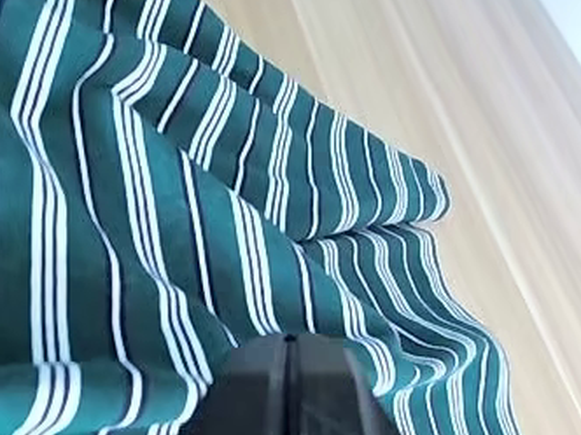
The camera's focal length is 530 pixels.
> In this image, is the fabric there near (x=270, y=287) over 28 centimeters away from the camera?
no
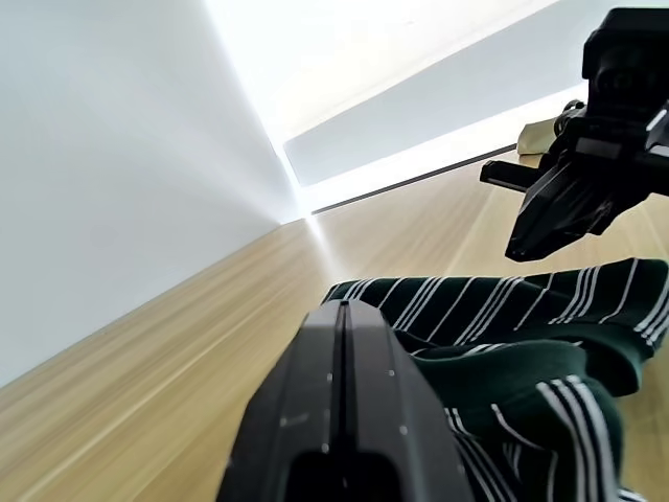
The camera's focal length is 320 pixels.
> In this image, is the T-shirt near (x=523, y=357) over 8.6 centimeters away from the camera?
yes
